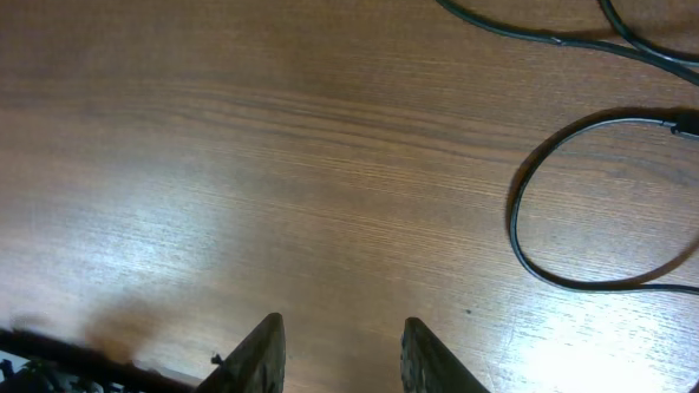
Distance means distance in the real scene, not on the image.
Kindly provide the distance between point (320, 8) and point (581, 4).
0.188 m
From where the camera stands, is point (581, 4) or point (320, 8) closer?
point (581, 4)
How long would a straight line from point (458, 163) to point (479, 143) be?
0.022 m
